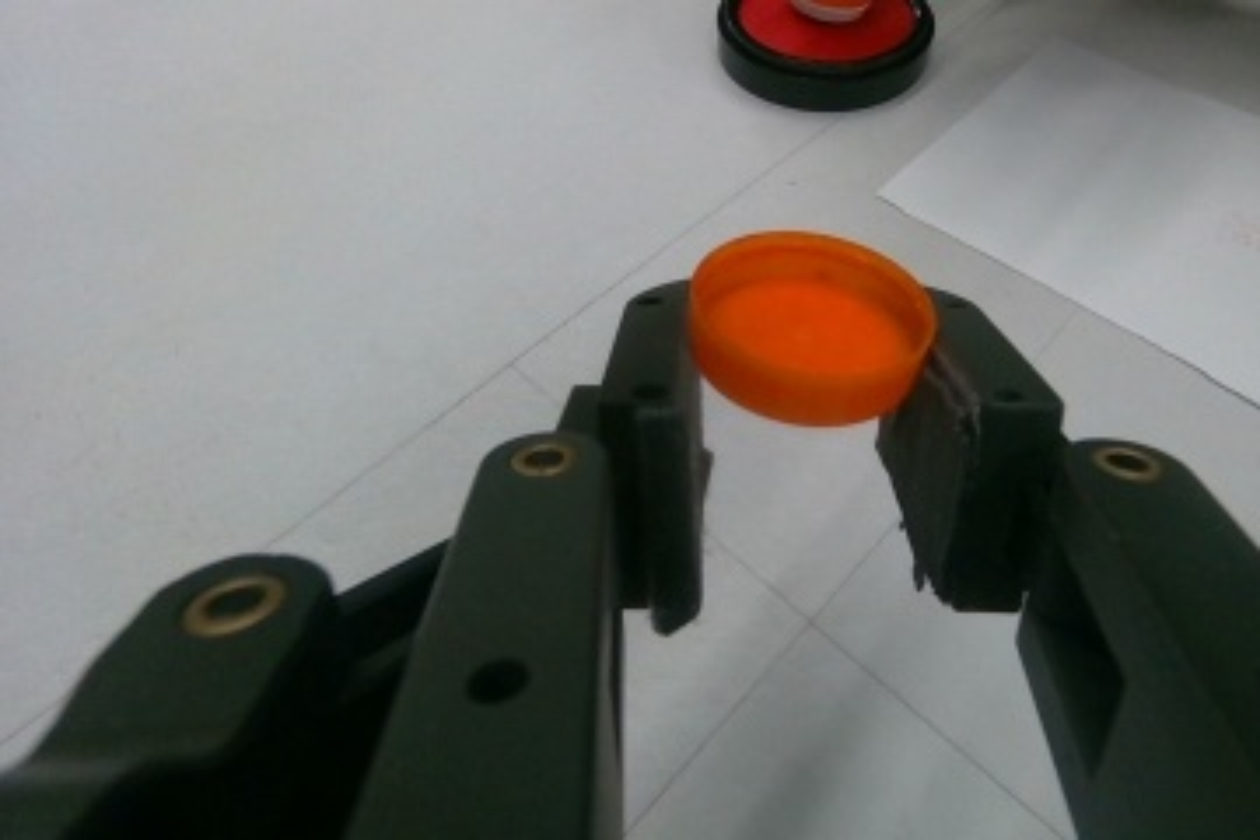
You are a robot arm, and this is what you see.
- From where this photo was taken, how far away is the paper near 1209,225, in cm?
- Around 20.4 centimeters.
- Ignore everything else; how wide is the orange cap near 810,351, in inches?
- Around 1.3 inches.
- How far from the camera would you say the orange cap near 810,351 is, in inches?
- Around 3.9 inches.
